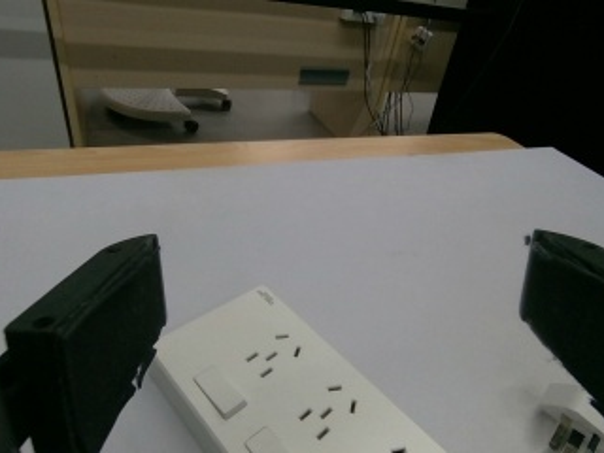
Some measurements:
Prompt: Nearer to camera: pixel (367, 182), or the plug at (576, 429)?
Response: plug at (576, 429)

Prompt: What is the true 3D distance from the strip at (297, 387) to the plug at (576, 429)? (in cm) Roughly is fine.
Response: 16

Prompt: Is it pixel (457, 399) or the strip at (297, 387) that's farther from the camera?
Response: pixel (457, 399)

Prompt: Work out how far pixel (234, 191) is from the camera's viewpoint. (in cm) Roughly is fine.
Response: 40

Prompt: What depth would a depth sensor at the camera report for pixel (470, 229)? (in cm) Roughly is fine.
Response: 42

Prompt: Not the pixel distance, the real one: how far is pixel (367, 182) from pixel (227, 112)? (in cm) Roughly is fine.
Response: 170

Prompt: Quick one: pixel (267, 385) or pixel (227, 112), which is farther out from the camera?
Response: pixel (227, 112)

Prompt: distance from camera to pixel (335, 59)? (in cm) Roughly is fine.
Response: 156

